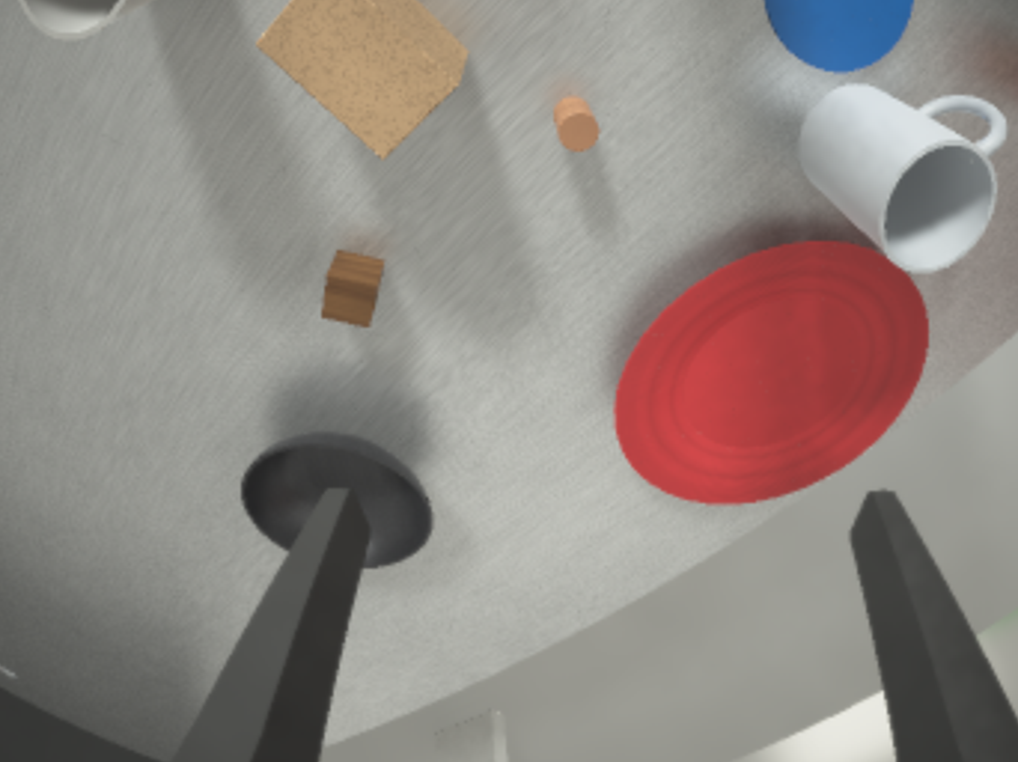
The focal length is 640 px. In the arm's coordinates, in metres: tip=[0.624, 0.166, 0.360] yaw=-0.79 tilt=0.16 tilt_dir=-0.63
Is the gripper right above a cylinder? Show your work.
Cylinder: pixel (575, 123)
Where the gripper would land: (536, 120)
Error right in the image ≈ 0.018 m
Error up in the image ≈ 0.007 m
Image right, in the arm's axes = (cos(yaw), sin(yaw)) = (cos(-0.79), sin(-0.79)) = (0.704, -0.710)
Image up, in the arm's axes = (-sin(yaw), cos(yaw)) = (0.710, 0.704)
Move = error right · image right + error up · image up = 0.018 · (0.704, -0.710) + 0.007 · (0.710, 0.704) = (0.018, -0.008) m
Target = tip + move = (0.624, 0.166) + (0.018, -0.008) = (0.642, 0.158) m
Length of the move = √(0.018² + (-0.008)²) = 0.01970 m
Lined up (within 0.02 m)? 0.01970 < 0.02, so yes
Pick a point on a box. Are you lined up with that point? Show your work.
Box: pixel (364, 52)
Where the gripper would land: (536, 120)
Error right in the image ≈ -0.070 m
Error up in the image ≈ 0.060 m
Image right, in the arm's axes = (cos(yaw), sin(yaw)) = (cos(-0.79), sin(-0.79)) = (0.704, -0.710)
Image up, in the arm's axes = (-sin(yaw), cos(yaw)) = (0.710, 0.704)
Move = error right · image right + error up · image up = -0.070 · (0.704, -0.710) + 0.060 · (0.710, 0.704) = (-0.007, 0.092) m
Target = tip + move = (0.624, 0.166) + (-0.007, 0.092) = (0.617, 0.258) m
Length of the move = √((-0.007)² + 0.092²) = 0.092 m
Lined up (within 0.02 m)? 0.092 ≥ 0.02, so no
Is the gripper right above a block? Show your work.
Block: pixel (352, 290)
Where the gripper would land: (536, 120)
Error right in the image ≈ -0.111 m
Error up in the image ≈ -0.080 m
Image right, in the arm's axes = (cos(yaw), sin(yaw)) = (cos(-0.79), sin(-0.79)) = (0.704, -0.710)
Image up, in the arm's axes = (-sin(yaw), cos(yaw)) = (0.710, 0.704)
Move = error right · image right + error up · image up = -0.111 · (0.704, -0.710) + (-0.080) · (0.710, 0.704) = (-0.135, 0.022) m
Target = tip + move = (0.624, 0.166) + (-0.135, 0.022) = (0.489, 0.188) m
Length of the move = √((-0.135)² + 0.022²) = 0.137 m
Lined up (within 0.02 m)? 0.137 ≥ 0.02, so no
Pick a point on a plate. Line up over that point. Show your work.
Plate: pixel (772, 373)
Where the gripper would land: (536, 120)
Error right in the image ≈ 0.164 m
Error up in the image ≈ -0.194 m
Image right, in the arm's axes = (cos(yaw), sin(yaw)) = (cos(-0.79), sin(-0.79)) = (0.704, -0.710)
Image up, in the arm's axes = (-sin(yaw), cos(yaw)) = (0.710, 0.704)
Move = error right · image right + error up · image up = 0.164 · (0.704, -0.710) + (-0.194) · (0.710, 0.704) = (-0.022, -0.253) m
Target = tip + move = (0.624, 0.166) + (-0.022, -0.253) = (0.602, -0.087) m
Length of the move = √((-0.022)² + (-0.253)²) = 0.254 m
Lined up before moving (within 0.02 m)? 0.254 ≥ 0.02, so no
